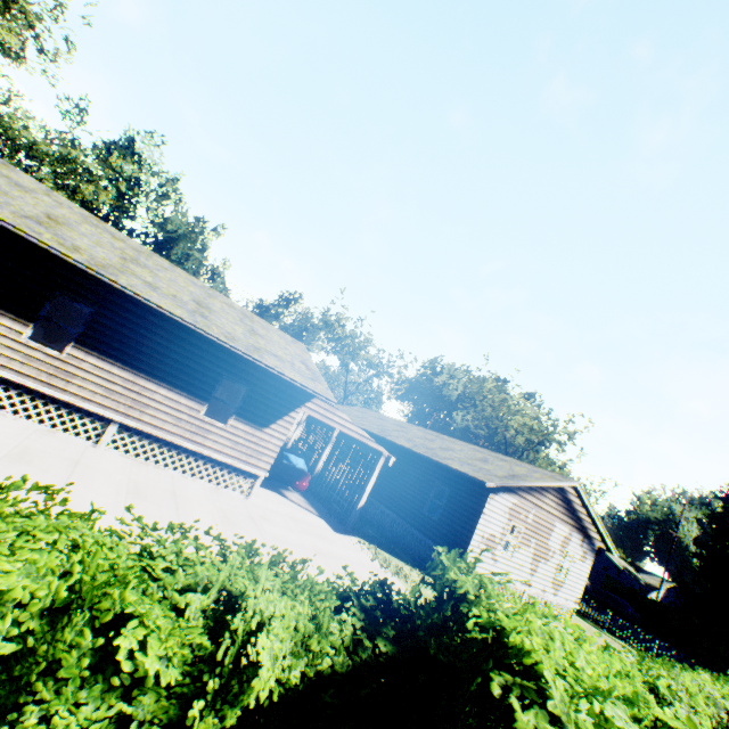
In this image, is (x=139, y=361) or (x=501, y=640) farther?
(x=139, y=361)

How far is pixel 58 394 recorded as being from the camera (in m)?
10.2

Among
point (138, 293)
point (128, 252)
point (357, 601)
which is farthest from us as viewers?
point (128, 252)

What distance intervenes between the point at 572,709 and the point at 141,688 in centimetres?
283

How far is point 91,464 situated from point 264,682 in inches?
367

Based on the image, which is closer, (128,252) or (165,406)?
(165,406)

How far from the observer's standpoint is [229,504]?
1178 centimetres

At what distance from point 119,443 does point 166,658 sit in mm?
10724

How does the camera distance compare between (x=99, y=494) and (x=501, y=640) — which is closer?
(x=501, y=640)

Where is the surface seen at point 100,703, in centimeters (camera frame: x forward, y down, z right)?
(224, 208, -162)

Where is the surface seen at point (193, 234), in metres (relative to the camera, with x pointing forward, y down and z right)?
(78.12, -27.95, -36.74)

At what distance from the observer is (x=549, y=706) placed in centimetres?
230

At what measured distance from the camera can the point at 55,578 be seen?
2080 mm

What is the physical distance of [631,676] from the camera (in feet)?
19.1

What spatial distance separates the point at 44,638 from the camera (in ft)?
6.94

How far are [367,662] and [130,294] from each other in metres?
10.3

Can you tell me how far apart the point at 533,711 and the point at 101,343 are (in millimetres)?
12431

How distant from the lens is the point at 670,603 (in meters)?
49.0

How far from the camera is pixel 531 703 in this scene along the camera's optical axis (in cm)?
277

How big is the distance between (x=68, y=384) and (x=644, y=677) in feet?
49.7

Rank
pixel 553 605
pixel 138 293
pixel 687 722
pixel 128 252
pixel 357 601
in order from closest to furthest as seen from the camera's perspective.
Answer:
pixel 687 722, pixel 357 601, pixel 138 293, pixel 128 252, pixel 553 605

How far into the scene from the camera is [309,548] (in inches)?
450

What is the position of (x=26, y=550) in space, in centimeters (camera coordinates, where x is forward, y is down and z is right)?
(213, 109, -197)
